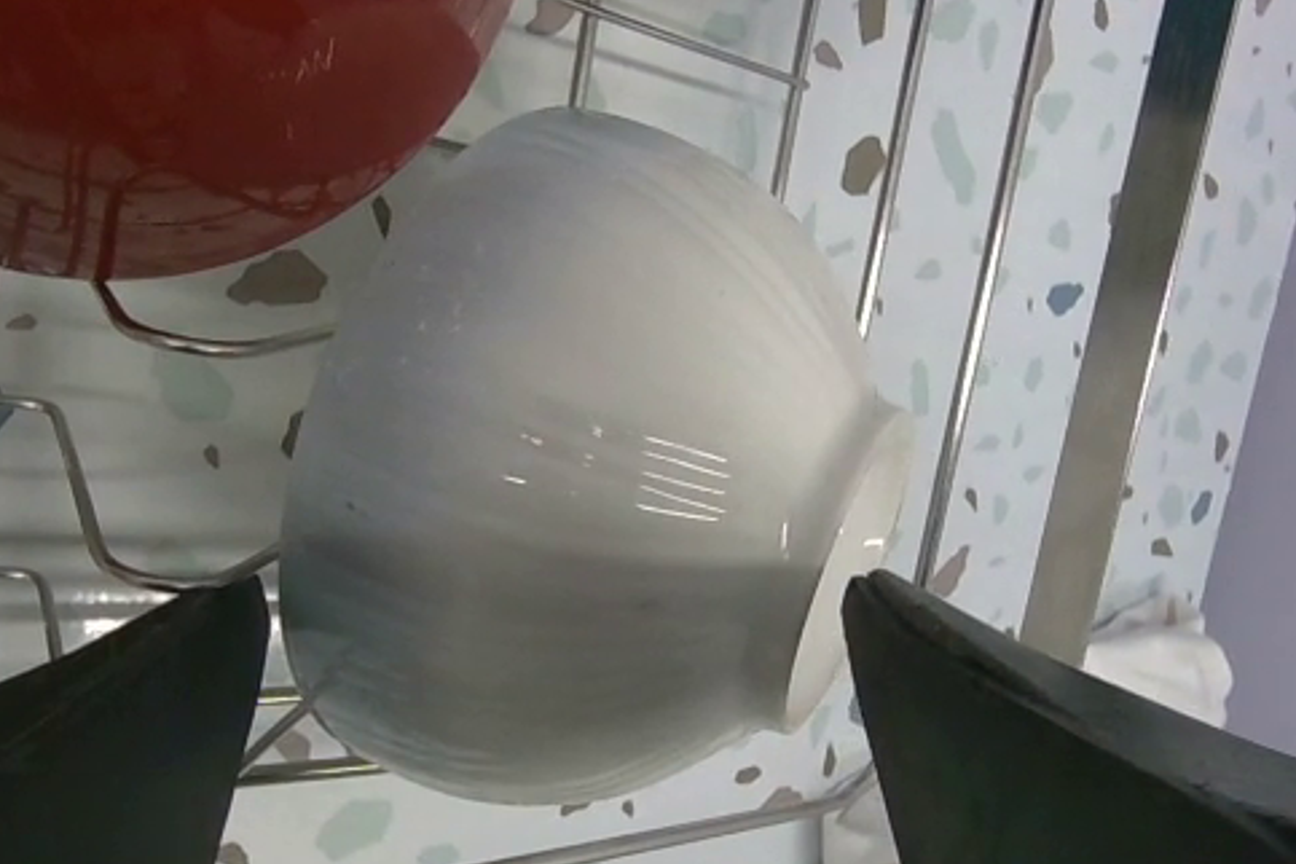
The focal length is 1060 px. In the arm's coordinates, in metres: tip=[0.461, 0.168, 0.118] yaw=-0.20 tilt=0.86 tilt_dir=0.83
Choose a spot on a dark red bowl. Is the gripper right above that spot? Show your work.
Dark red bowl: at (100, 38)
Spot straight below the gripper: (545, 591)
Offset right in the picture ≈ -0.056 m
Offset up in the picture ≈ 0.066 m
Picture right, in the arm's axes = (cos(yaw), sin(yaw)) = (cos(-0.20), sin(-0.20)) = (0.980, -0.199)
Picture up, in the arm's axes = (-sin(yaw), cos(yaw)) = (0.199, 0.980)
Move = offset right × picture right + offset up × picture up = -0.056 × (0.980, -0.199) + 0.066 × (0.199, 0.980) = (-0.042, 0.076) m
Goal = tip + move = (0.461, 0.168) + (-0.042, 0.076) = (0.419, 0.244) m
Distance to move = √((-0.042)² + 0.076²) = 0.087 m
Lined up (within 0.02 m)? 0.087 ≥ 0.02, so no
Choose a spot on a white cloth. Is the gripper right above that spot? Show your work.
White cloth: at (1152, 650)
Spot straight below the gripper: (545, 591)
Offset right in the picture ≈ 0.316 m
Offset up in the picture ≈ -0.092 m
Picture right, in the arm's axes = (cos(yaw), sin(yaw)) = (cos(-0.20), sin(-0.20)) = (0.980, -0.199)
Picture up, in the arm's axes = (-sin(yaw), cos(yaw)) = (0.199, 0.980)
Move = offset right × picture right + offset up × picture up = 0.316 × (0.980, -0.199) + (-0.092) × (0.199, 0.980) = (0.291, -0.153) m
Goal = tip + move = (0.461, 0.168) + (0.291, -0.153) = (0.752, 0.015) m
Distance to move = √(0.291² + (-0.153)²) = 0.329 m
Lined up (within 0.02 m)? 0.329 ≥ 0.02, so no
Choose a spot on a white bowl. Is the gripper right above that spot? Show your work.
White bowl: at (602, 454)
Spot straight below the gripper: (545, 591)
Offset right in the picture ≈ 0.000 m
Offset up in the picture ≈ 0.021 m
Picture right, in the arm's axes = (cos(yaw), sin(yaw)) = (cos(-0.20), sin(-0.20)) = (0.980, -0.199)
Picture up, in the arm's axes = (-sin(yaw), cos(yaw)) = (0.199, 0.980)
Move = offset right × picture right + offset up × picture up = 0.000 × (0.980, -0.199) + 0.021 × (0.199, 0.980) = (0.004, 0.021) m
Goal = tip + move = (0.461, 0.168) + (0.004, 0.021) = (0.465, 0.189) m
Distance to move = √(0.004² + 0.021²) = 0.021 m
Lined up (within 0.02 m)? 0.021 ≥ 0.02, so no
